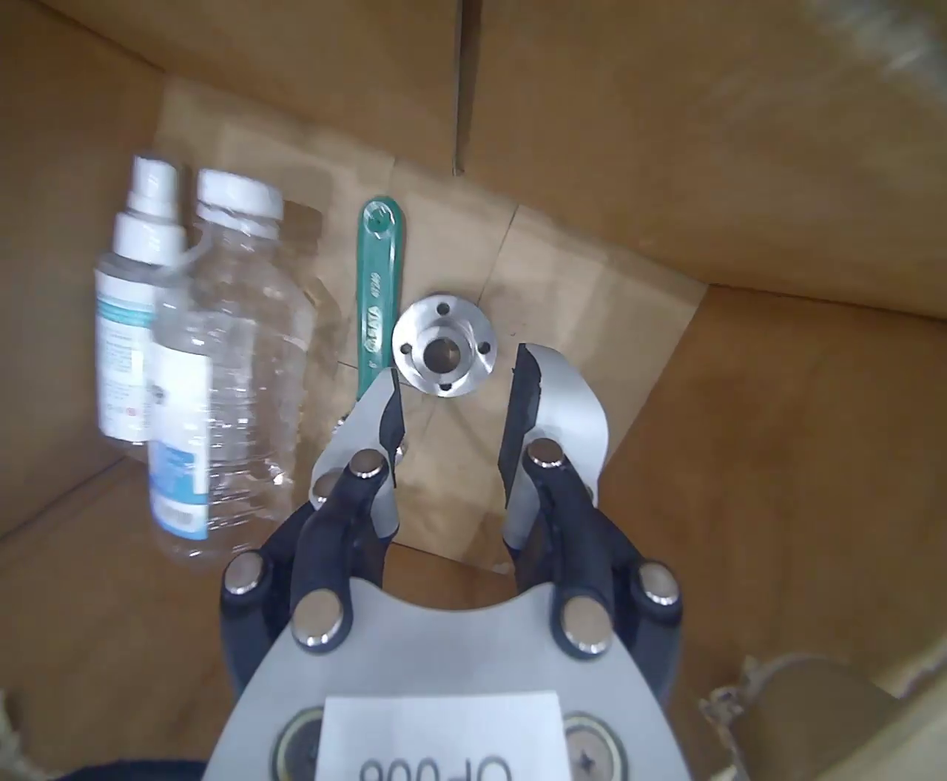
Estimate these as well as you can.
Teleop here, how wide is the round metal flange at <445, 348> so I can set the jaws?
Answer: 0.053 m
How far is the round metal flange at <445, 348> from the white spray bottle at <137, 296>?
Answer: 0.138 m
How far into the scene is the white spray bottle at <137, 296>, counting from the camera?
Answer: 0.151 m
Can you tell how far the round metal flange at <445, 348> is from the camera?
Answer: 0.184 m
